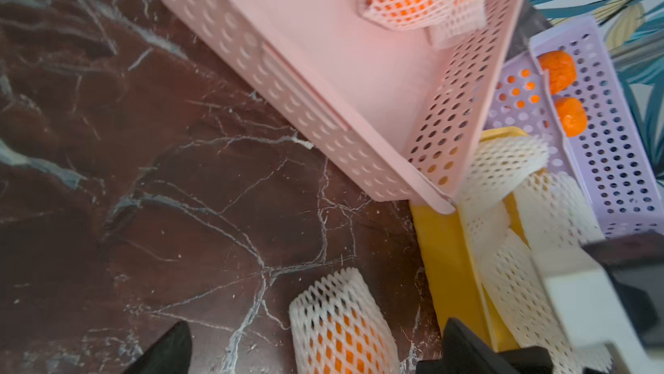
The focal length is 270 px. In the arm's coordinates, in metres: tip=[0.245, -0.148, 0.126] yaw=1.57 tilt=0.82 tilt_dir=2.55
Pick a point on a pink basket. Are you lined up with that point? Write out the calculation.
Pink basket: pixel (386, 100)
Where the gripper would land if it went straight down: (232, 281)
Offset right in the image ≈ 0.152 m
Offset up in the image ≈ 0.161 m
Image right, in the arm's axes = (cos(yaw), sin(yaw)) = (cos(1.57), sin(1.57)) = (0.001, 1.000)
Image up, in the arm's axes = (-sin(yaw), cos(yaw)) = (-1.000, 0.001)
Move = offset right × image right + offset up × image up = 0.152 × (0.001, 1.000) + 0.161 × (-1.000, 0.001) = (-0.161, 0.152) m
Target = tip + move = (0.245, -0.148) + (-0.161, 0.152) = (0.084, 0.004) m
Distance to move = √((-0.161)² + 0.152²) = 0.221 m
Lined up (within 0.02 m)? 0.221 ≥ 0.02, so no
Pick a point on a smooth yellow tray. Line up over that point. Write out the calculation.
Smooth yellow tray: pixel (459, 294)
Where the gripper would land if it went straight down: (232, 281)
Offset right in the image ≈ 0.182 m
Offset up in the image ≈ -0.019 m
Image right, in the arm's axes = (cos(yaw), sin(yaw)) = (cos(1.57), sin(1.57)) = (0.001, 1.000)
Image up, in the arm's axes = (-sin(yaw), cos(yaw)) = (-1.000, 0.001)
Move = offset right × image right + offset up × image up = 0.182 × (0.001, 1.000) + (-0.019) × (-1.000, 0.001) = (0.019, 0.182) m
Target = tip + move = (0.245, -0.148) + (0.019, 0.182) = (0.264, 0.034) m
Distance to move = √(0.019² + 0.182²) = 0.183 m
Lined up before moving (within 0.02 m)? 0.183 ≥ 0.02, so no
